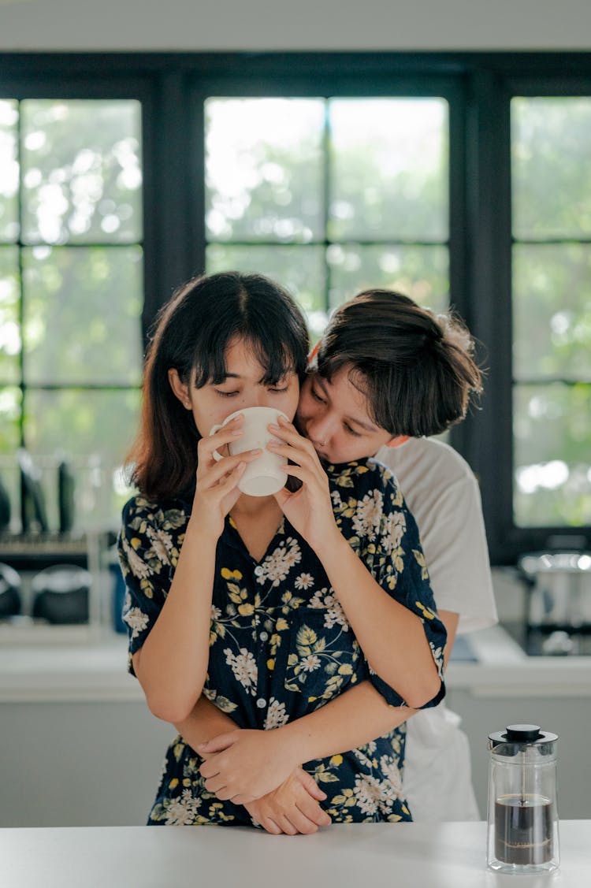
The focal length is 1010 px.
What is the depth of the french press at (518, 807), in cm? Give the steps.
Opposite edges: (523, 724), (523, 871)
Actual size ≈ 16.0 cm
Size in pixels = 871 − 724 = 147 px
Depth = focal length × actual size ÷ size in pixels = 1010 × 16.0 ÷ 147 = 109.9 cm
